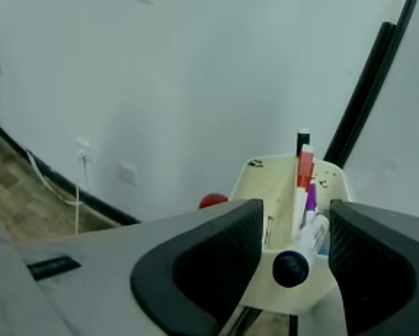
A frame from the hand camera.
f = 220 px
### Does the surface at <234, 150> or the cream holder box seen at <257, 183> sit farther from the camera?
the surface at <234, 150>

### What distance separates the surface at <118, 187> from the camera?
109.4 centimetres

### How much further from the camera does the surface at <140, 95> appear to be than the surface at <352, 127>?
59.5 centimetres

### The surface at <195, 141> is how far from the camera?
80.8 centimetres

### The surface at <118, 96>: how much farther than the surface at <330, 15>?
40.2 centimetres

